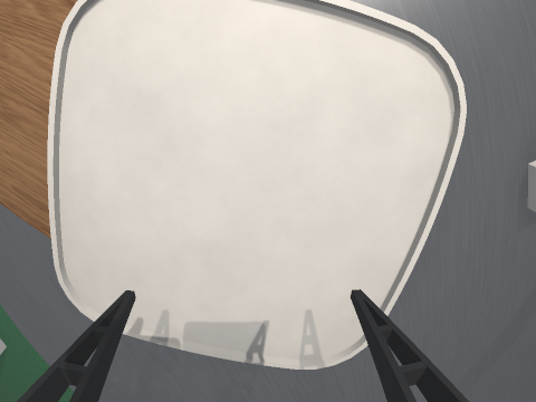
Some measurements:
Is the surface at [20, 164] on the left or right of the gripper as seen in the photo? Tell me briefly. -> Left, judging by the image.
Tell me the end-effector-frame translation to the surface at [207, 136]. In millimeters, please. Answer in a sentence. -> The fingertips need to go 25 millimetres left, 56 millimetres up and 96 millimetres forward.
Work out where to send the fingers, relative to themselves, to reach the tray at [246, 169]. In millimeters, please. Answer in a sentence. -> Move 2 millimetres right, 34 millimetres up and 94 millimetres forward.
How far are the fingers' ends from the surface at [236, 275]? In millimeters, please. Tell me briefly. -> Estimated at 107 millimetres.
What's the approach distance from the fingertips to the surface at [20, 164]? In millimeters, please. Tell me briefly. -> Looks like 108 millimetres.
